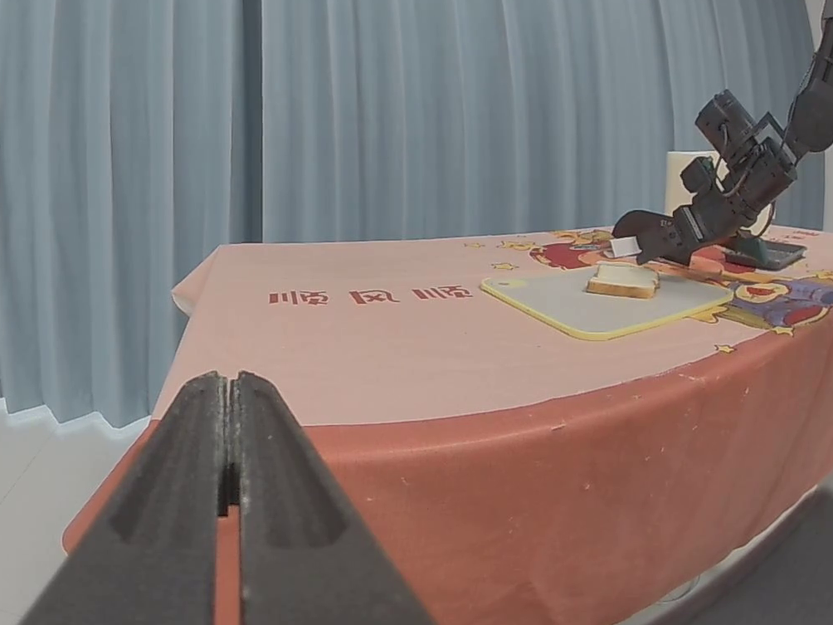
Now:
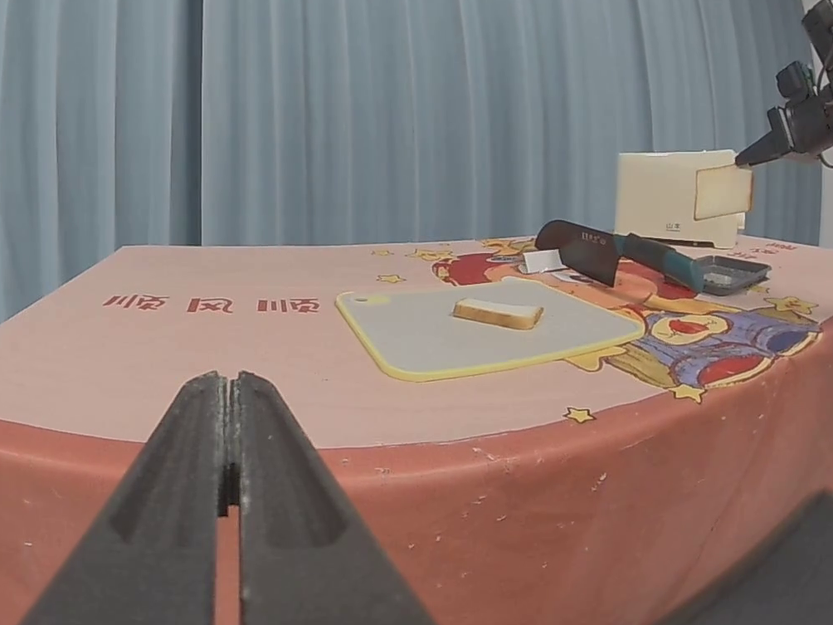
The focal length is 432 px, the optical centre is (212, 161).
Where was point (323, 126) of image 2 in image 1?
[377, 125]
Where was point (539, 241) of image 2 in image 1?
[616, 230]
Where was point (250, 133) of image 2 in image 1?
[308, 131]
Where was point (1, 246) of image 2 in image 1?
[49, 248]
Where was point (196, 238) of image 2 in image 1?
[258, 235]
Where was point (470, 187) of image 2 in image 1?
[513, 184]
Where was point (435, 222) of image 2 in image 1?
[481, 217]
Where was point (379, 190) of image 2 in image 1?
[430, 187]
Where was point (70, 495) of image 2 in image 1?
[414, 479]
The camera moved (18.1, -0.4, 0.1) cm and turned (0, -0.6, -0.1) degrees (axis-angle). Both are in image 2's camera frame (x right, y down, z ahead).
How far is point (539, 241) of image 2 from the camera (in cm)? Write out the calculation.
Same point in image 1: (616, 230)
Lens distortion: too large to triangulate
Depth by eye: about 51.4 cm
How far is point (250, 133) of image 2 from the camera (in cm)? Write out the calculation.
Same point in image 1: (308, 131)
Lens distortion: small
With the camera's turn undone = (308, 131) rotated by (0, 0.6, 0.1) degrees = (313, 131)
Shift in x = 313 - 250 = 63 px
Pixels from centre = 313 - 212 = 101 px
Depth = (focal length * move right - pixels from centre * move ahead) / shift = (432 * 18.1 - 101 * 0.1) / 63 = (7819.2 - 10.1) / 63 = 7809.1 / 63 = 124.0 cm
